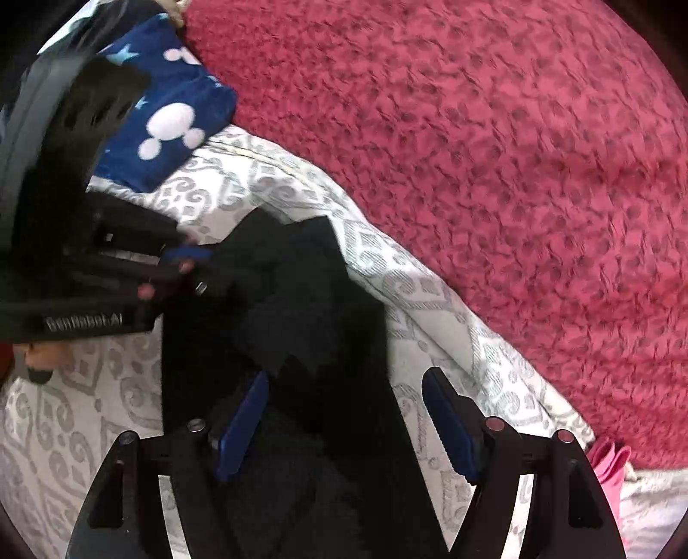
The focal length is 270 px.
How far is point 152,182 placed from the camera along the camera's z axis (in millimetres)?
239

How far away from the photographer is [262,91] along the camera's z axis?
23.6 centimetres

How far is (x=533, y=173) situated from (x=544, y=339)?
0.461 feet

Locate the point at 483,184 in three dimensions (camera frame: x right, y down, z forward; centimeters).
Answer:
(10.1, -8.1, 16.2)

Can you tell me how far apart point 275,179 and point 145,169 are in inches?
6.89

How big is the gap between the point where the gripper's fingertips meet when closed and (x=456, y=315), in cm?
12.2

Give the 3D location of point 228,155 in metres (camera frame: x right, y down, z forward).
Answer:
(-0.143, -0.172, 0.269)

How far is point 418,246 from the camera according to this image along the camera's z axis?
0.237 m

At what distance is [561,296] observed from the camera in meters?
0.155

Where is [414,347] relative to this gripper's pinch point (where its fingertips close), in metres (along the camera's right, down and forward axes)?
(0.055, 0.006, 0.077)

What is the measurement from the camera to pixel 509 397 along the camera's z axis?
193 millimetres

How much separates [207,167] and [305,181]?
0.426ft

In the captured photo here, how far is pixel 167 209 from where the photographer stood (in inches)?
9.11

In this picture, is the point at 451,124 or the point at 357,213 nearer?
the point at 451,124

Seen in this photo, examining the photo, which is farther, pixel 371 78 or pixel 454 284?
pixel 454 284

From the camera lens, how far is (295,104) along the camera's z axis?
0.222 meters

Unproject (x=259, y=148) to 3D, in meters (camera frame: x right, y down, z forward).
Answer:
(-0.102, -0.176, 0.270)

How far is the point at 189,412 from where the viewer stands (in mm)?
129

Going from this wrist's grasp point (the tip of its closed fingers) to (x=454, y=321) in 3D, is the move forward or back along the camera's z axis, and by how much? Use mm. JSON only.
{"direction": "forward", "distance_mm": 76}

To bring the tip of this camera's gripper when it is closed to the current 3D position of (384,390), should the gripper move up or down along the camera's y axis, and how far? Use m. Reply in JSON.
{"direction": "down", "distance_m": 0.032}

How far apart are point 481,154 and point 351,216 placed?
133 mm

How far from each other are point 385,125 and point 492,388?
9.49 inches

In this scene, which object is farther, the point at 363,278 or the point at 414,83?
the point at 363,278

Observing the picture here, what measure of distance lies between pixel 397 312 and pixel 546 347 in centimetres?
14.6

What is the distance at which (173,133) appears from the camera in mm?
237
